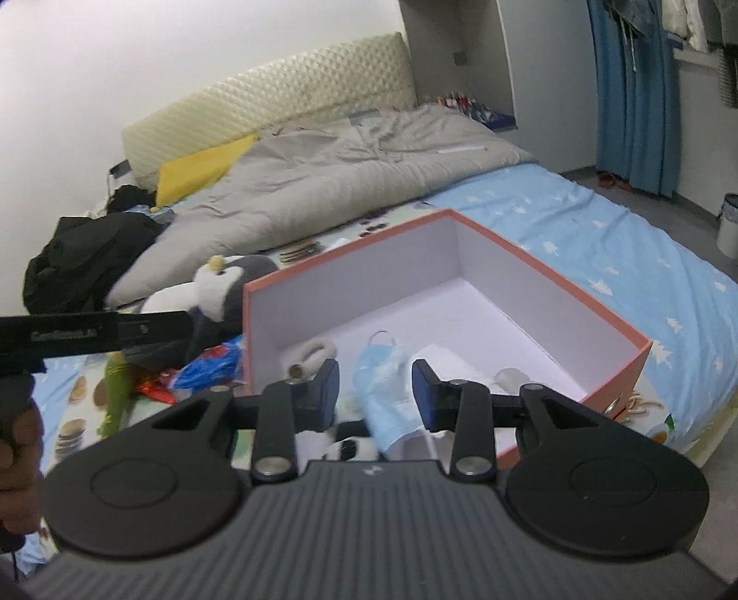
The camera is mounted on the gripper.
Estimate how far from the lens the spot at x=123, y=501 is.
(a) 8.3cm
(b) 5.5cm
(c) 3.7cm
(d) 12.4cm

c

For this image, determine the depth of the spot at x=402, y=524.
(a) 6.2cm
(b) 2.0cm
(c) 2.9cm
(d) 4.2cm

d

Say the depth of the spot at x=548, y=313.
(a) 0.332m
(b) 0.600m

a

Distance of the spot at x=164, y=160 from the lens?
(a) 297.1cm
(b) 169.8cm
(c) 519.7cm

b

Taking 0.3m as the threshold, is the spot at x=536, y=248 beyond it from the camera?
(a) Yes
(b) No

a

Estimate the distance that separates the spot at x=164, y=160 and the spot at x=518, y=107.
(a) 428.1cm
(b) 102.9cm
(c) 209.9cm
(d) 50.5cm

c

